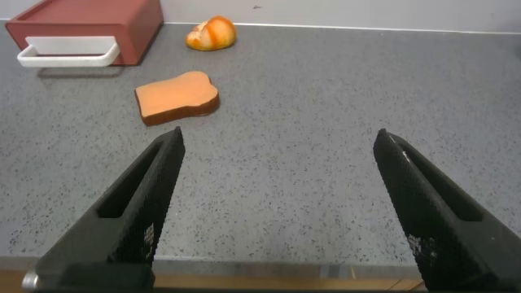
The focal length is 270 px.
Bigger in real life: the toast slice at (181, 97) or the handle at (44, 45)?
handle
What's the distance from my viewpoint to the toast slice at (181, 97), in centimeters? Digits only.
39.2
distance camera the handle at (44, 45)
[centimeters] Digits only.
45.4
